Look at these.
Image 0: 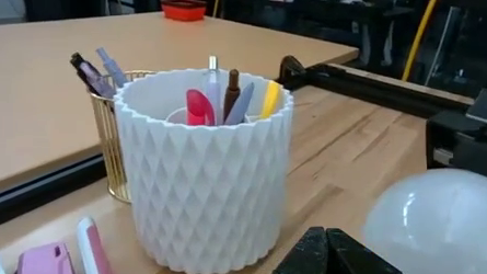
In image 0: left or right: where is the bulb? Right
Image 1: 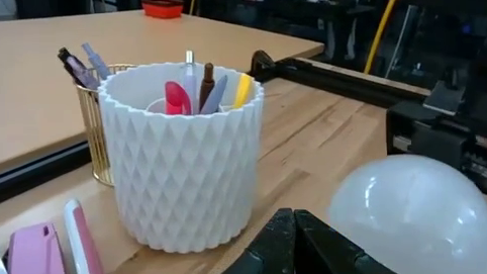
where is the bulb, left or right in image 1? Right
